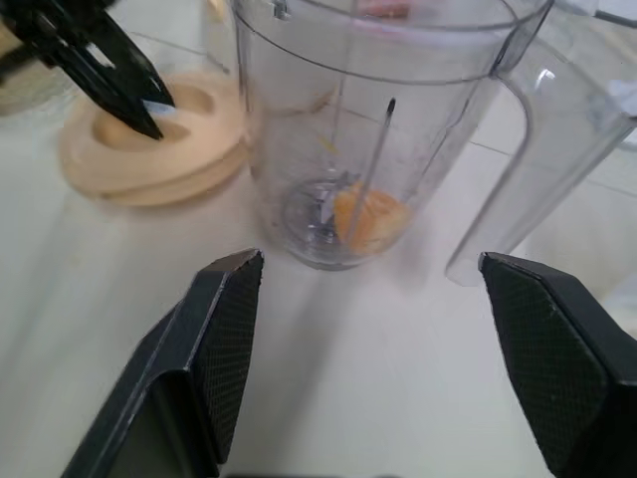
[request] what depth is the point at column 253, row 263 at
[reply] Somewhere near 95 mm.
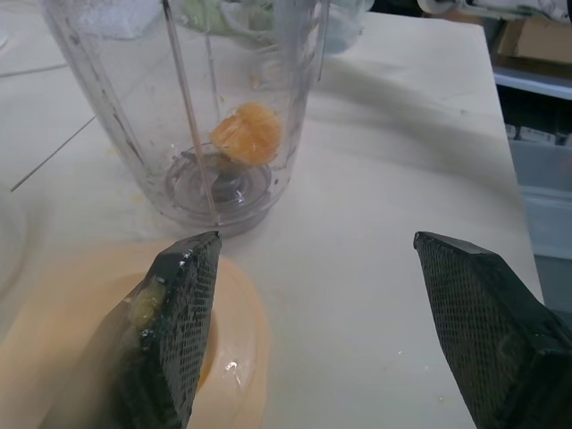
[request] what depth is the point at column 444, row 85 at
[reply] Somewhere near 398 mm.
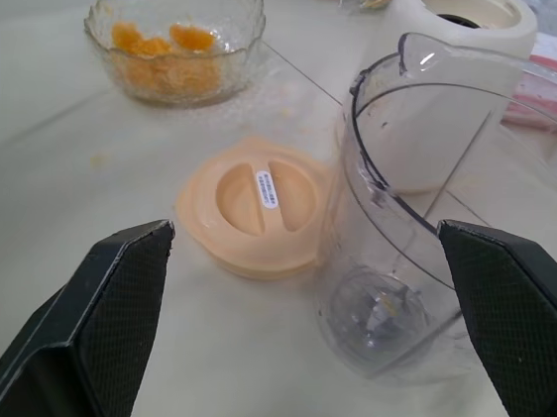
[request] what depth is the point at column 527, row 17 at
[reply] Somewhere near 293 mm.
